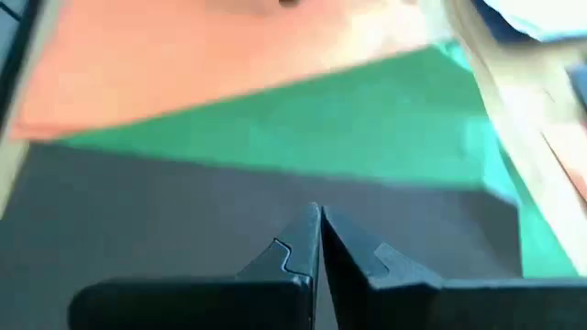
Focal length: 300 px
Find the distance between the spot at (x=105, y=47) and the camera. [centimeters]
23.8cm or so.

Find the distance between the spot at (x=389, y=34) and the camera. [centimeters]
22.9cm or so.

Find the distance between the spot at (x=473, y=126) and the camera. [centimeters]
19.4cm or so.

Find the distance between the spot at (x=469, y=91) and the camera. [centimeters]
20.5cm or so.

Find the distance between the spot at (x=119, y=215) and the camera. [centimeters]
18.0cm or so.

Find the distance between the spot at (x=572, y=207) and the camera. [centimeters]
17.0cm or so.

